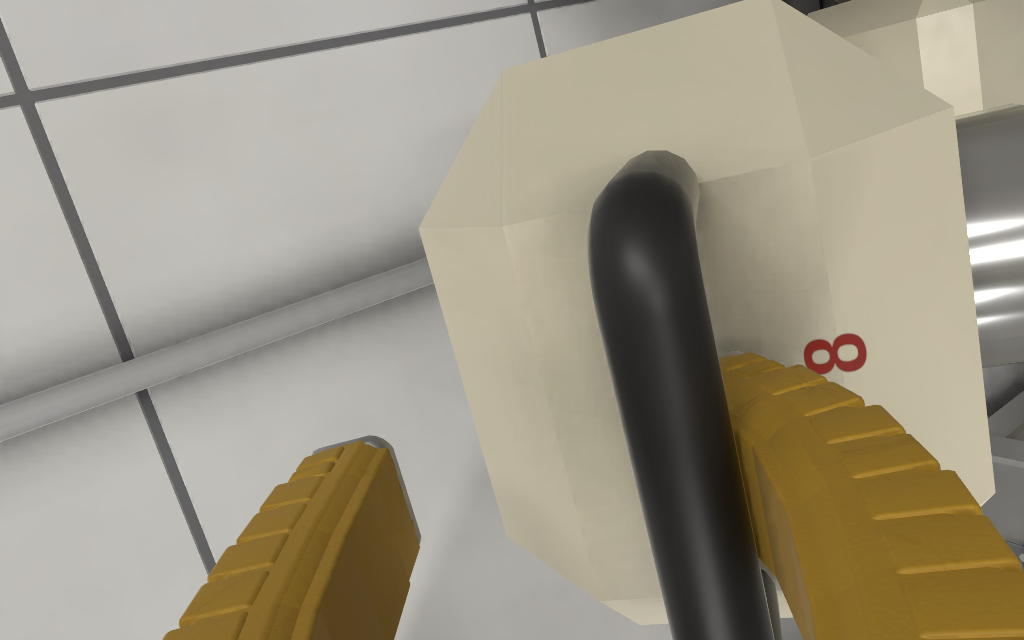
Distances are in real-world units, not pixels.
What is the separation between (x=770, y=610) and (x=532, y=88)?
13.5cm

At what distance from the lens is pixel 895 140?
0.167 m

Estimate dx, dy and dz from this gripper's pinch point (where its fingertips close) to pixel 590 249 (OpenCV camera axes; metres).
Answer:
(0.006, -0.043, -0.041)

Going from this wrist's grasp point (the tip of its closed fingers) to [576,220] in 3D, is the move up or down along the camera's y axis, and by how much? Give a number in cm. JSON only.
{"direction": "up", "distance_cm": 5.3}

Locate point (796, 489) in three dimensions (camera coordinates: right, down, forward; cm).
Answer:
(4.0, 2.4, 10.8)

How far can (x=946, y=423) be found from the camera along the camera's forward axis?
187 mm

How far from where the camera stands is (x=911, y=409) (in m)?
0.179

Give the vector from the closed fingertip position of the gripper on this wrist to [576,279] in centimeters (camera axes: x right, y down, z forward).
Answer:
(0.8, -4.0, 0.8)

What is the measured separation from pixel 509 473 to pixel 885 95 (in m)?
0.136

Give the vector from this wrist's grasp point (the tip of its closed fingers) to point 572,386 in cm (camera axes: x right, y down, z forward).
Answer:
(0.8, -1.6, 1.6)

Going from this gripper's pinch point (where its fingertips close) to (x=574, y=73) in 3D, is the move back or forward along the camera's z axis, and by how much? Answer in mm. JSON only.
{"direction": "forward", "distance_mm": 22}

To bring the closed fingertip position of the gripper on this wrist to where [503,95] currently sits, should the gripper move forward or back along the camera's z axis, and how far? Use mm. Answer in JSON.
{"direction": "forward", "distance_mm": 28}

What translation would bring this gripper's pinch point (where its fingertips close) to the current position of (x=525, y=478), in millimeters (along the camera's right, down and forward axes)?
(-3, 13, 47)

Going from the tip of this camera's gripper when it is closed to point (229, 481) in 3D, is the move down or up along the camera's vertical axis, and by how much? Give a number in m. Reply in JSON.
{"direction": "down", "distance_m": 0.058}

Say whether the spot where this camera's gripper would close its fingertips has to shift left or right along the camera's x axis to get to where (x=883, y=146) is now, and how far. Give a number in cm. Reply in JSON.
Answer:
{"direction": "right", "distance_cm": 7.3}

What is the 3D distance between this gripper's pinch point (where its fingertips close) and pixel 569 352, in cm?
2.8

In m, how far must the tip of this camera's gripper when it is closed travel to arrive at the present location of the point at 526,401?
0.031

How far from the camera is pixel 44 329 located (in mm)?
373

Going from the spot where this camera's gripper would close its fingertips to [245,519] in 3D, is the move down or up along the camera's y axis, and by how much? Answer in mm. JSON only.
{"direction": "down", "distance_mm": 81}

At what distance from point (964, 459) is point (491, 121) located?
146mm
